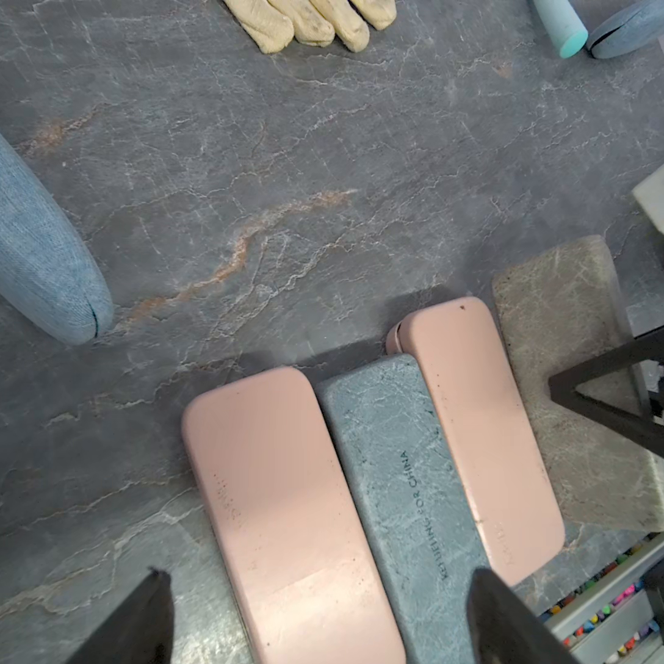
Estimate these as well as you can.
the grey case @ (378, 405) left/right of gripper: Right.
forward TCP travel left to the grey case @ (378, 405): 12.7 centimeters.
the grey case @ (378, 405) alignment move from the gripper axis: Right 3.7 centimeters, down 3.3 centimeters.
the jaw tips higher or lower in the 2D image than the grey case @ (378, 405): Lower.
